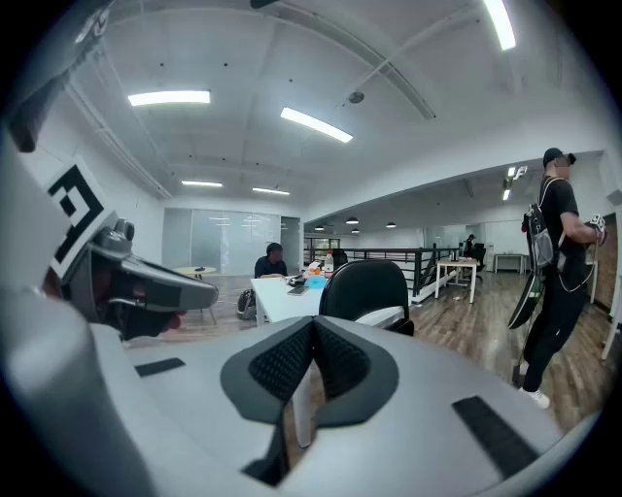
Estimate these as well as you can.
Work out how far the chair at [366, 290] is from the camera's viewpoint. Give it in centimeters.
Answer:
48
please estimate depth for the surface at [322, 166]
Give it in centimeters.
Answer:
473
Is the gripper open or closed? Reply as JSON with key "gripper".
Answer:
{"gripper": "closed"}
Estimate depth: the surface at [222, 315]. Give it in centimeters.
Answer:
204
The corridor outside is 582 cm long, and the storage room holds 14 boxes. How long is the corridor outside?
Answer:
The corridor outside is 582 cm long.
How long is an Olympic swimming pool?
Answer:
50 metres
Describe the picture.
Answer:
A fisheye view from a gripper shows a bright office with a wooden-look floor, a black chair, white tables, a person seated at a table and another standing on the right.
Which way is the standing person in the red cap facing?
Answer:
The standing person's cap is black, not red, and they are facing right.
